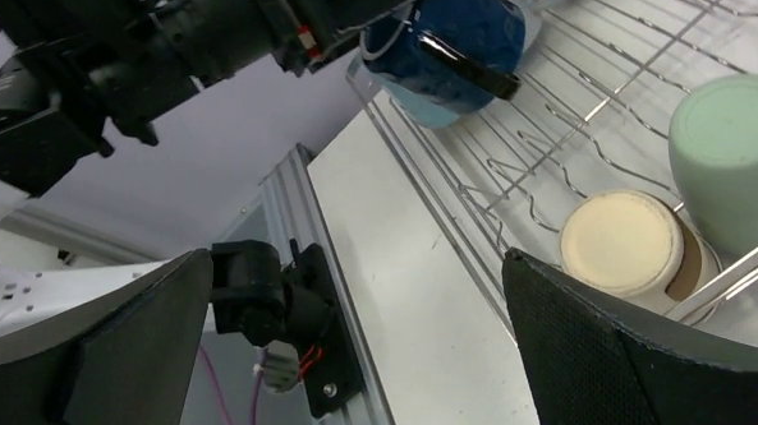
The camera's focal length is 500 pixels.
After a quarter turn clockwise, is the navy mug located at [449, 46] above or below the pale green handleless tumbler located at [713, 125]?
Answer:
above
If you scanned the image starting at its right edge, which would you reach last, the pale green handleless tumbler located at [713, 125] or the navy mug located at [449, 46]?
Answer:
the navy mug
